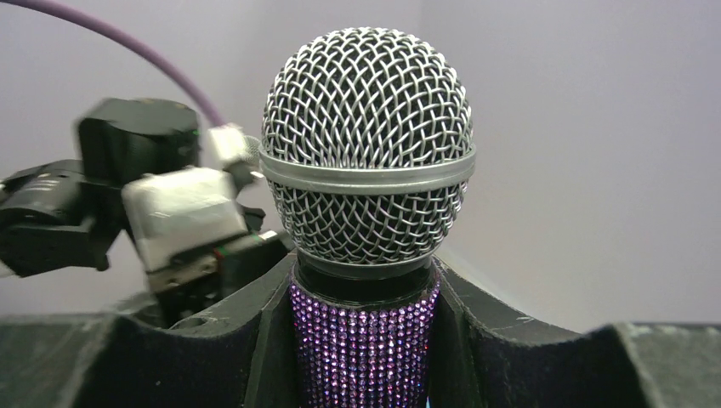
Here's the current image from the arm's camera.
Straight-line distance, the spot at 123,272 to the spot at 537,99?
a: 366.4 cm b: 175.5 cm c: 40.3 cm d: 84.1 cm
d
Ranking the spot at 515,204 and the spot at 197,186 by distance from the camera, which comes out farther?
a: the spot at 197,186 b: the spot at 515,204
b
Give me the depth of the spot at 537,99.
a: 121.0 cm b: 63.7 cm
b
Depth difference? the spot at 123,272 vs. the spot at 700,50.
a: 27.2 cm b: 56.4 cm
a
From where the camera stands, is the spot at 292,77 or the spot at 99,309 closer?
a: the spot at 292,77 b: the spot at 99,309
a
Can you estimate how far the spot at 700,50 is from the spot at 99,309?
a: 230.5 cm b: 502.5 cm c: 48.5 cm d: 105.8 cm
d
